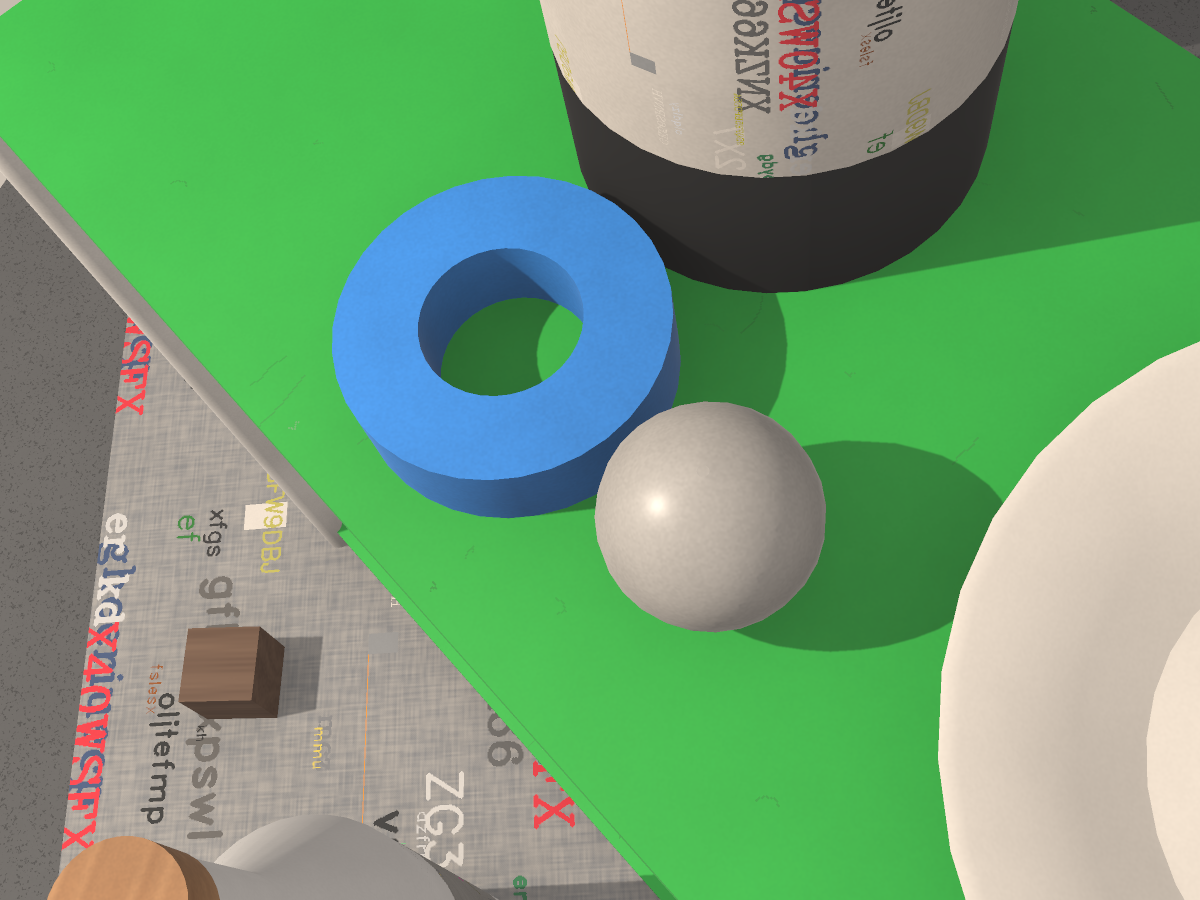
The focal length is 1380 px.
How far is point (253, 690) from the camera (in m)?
0.573
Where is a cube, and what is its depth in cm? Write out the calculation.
Position in the image: (232, 673)
Edge pixels: (183, 667), (281, 677)
Size in the image = √((281 − 183)² + (677 − 667)²) = 99 px
True size ≈ 4.2 cm
Distance = focal length × true size / size in the image = 1380 × 4.2 / 99 = 58.5 cm
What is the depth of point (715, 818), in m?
0.238
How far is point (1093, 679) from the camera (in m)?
0.230
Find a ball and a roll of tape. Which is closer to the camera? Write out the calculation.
Ball: pixel (710, 516), depth ≈ 21.9 cm
Roll of tape: pixel (477, 271), depth ≈ 27.3 cm
Compare the depths: 21.9 < 27.3
Closer to the camera: ball
